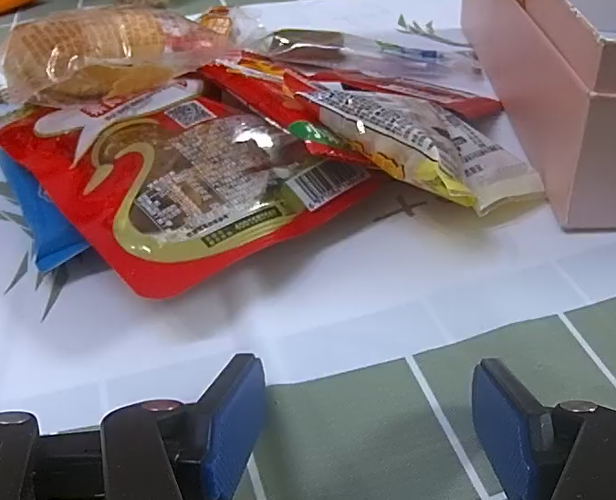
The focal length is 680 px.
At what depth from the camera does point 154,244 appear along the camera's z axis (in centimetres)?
19.0

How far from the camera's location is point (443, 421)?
0.540 ft

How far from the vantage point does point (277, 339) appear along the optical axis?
19.0cm

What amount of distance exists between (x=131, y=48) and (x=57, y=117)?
3.8cm

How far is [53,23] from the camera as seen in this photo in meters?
0.25

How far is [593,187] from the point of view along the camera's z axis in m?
0.21

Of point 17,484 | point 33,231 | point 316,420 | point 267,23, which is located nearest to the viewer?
point 17,484

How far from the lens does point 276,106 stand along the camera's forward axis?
23.0 centimetres

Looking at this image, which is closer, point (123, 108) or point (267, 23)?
point (123, 108)

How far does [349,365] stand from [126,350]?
0.06 meters

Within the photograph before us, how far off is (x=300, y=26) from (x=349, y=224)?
0.637ft

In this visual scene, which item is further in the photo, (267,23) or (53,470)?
(267,23)

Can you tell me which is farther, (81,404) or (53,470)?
(81,404)

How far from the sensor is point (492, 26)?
11.49 inches

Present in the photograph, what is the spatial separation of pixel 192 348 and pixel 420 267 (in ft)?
0.24

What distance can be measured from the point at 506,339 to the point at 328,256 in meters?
0.06

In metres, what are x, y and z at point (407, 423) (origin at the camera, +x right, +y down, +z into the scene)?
(0.024, 0.043, 0.165)

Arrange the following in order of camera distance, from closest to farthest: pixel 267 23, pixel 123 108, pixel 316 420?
pixel 316 420 → pixel 123 108 → pixel 267 23

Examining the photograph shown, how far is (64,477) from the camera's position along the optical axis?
9.1cm

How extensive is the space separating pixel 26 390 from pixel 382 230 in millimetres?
123

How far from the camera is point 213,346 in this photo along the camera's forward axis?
18.9 centimetres

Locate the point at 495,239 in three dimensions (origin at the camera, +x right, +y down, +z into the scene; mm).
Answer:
(62, -3, 220)

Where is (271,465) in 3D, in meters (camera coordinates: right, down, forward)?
(-0.009, 0.051, 0.157)
